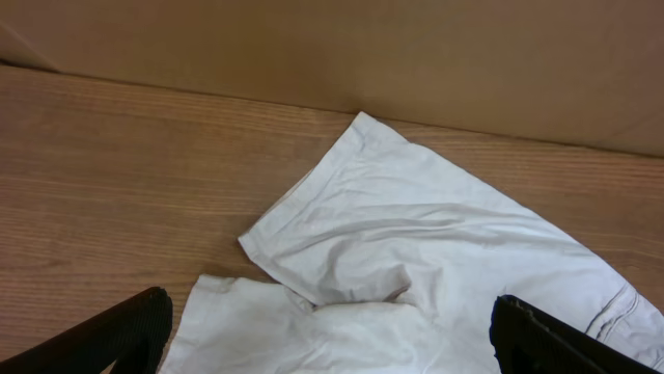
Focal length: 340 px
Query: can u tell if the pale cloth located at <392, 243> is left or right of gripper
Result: right
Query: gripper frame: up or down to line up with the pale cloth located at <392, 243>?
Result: down
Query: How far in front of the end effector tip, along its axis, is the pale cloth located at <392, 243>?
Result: 11.8 in
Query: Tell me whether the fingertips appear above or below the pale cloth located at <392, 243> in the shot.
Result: below
